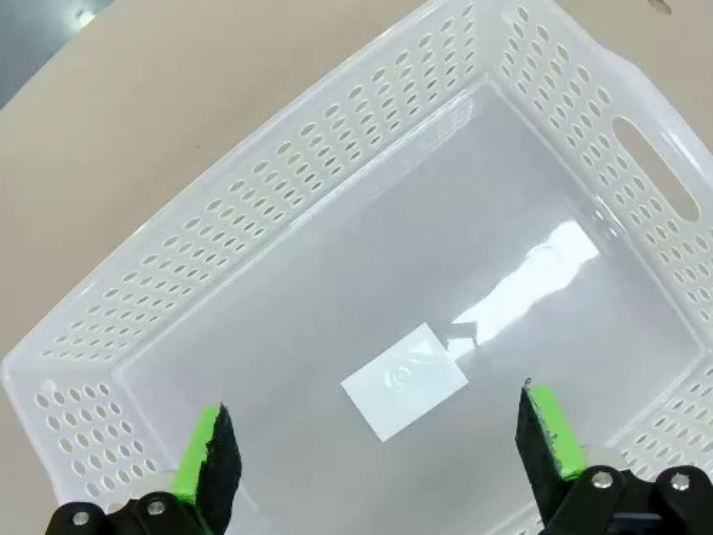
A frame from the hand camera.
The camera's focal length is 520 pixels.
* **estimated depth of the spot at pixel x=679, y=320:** 22 cm
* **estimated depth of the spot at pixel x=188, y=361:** 26 cm
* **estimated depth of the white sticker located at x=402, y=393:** 24 cm
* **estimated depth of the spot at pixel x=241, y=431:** 25 cm
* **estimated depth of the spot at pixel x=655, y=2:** 24 cm
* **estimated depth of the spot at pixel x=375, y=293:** 25 cm
